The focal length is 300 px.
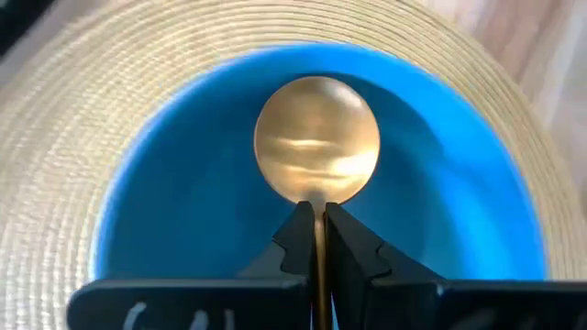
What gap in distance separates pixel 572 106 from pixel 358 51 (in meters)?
0.192

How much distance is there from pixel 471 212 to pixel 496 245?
15 mm

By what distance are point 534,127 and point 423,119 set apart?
0.417 ft

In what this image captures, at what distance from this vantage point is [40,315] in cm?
14.6

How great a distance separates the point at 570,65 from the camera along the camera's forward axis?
0.218 meters

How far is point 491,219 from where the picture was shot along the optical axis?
0.380 feet

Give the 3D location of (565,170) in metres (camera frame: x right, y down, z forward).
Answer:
(0.180, 0.002, 0.196)

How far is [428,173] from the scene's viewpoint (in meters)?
0.136

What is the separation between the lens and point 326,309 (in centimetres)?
8.6

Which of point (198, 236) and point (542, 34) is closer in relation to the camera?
point (198, 236)

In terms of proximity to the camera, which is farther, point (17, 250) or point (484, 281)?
point (17, 250)

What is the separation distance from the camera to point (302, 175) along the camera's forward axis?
11.7 cm

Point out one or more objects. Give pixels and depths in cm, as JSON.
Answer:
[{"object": "gold spoon", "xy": [317, 153], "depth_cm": 11.9}, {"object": "blue bowl", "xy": [174, 211], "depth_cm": 13.3}]

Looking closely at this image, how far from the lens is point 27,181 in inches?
5.98

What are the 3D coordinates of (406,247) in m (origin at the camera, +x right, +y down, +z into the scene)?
(0.053, 0.038, 0.141)

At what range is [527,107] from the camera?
0.202m

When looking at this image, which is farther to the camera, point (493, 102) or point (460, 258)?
point (493, 102)

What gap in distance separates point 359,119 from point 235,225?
0.077 m
